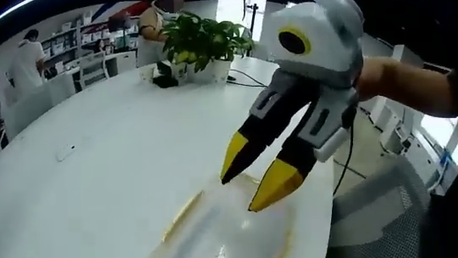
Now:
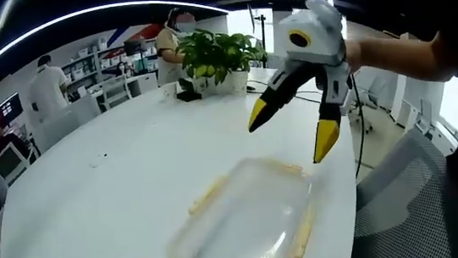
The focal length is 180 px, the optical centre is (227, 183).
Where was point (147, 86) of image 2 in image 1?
[125, 66]
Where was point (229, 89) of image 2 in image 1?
[208, 78]
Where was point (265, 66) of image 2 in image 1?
[249, 55]
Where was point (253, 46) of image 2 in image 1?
[241, 35]
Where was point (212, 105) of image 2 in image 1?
[189, 94]
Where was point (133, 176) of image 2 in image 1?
[102, 175]
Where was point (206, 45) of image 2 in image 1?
[191, 30]
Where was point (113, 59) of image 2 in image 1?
[94, 35]
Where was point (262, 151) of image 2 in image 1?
hidden
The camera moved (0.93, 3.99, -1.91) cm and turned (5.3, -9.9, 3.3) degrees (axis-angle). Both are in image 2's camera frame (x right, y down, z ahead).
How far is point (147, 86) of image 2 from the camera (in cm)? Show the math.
Same point in image 1: (125, 66)
Lens distortion: too large to triangulate
Depth ≈ 268.2 cm
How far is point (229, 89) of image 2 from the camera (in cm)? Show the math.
Same point in image 1: (208, 78)
Lens distortion: too large to triangulate
Depth ≈ 70.5 cm
